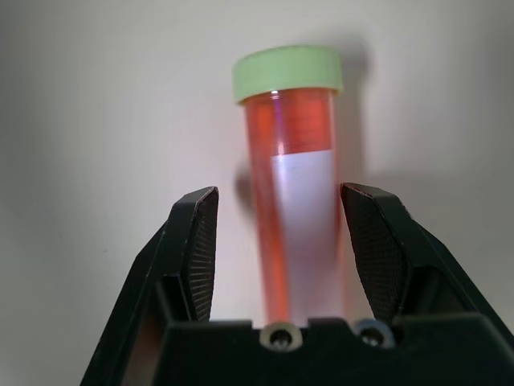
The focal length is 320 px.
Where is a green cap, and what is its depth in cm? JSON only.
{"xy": [284, 67], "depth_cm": 8.4}
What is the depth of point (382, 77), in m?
0.109
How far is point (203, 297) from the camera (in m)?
0.079
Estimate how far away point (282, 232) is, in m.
0.097
